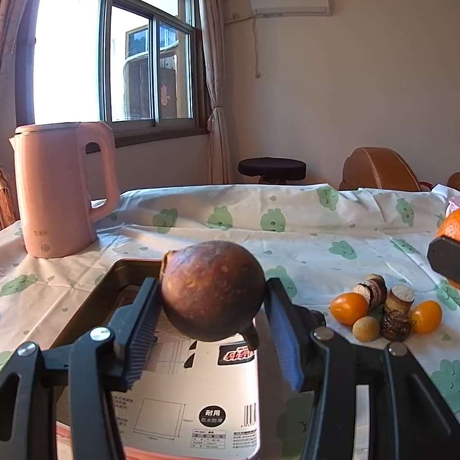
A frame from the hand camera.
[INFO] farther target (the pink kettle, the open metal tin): The pink kettle.
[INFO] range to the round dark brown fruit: 0.097 m.
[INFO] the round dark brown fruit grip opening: 0.045 m.
